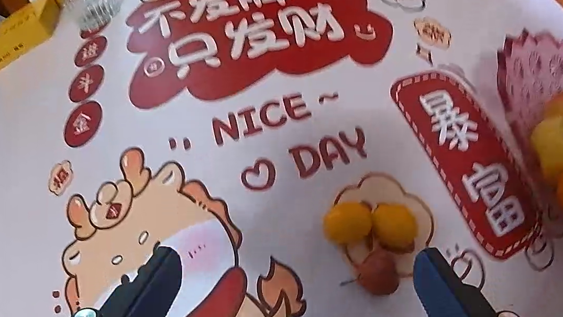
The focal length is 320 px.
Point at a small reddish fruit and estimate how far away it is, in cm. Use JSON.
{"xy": [377, 273], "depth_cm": 20.9}
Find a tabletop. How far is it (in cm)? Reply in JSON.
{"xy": [32, 144], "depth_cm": 29.8}
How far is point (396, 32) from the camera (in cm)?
36.2
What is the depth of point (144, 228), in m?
0.253
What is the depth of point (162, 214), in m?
0.259
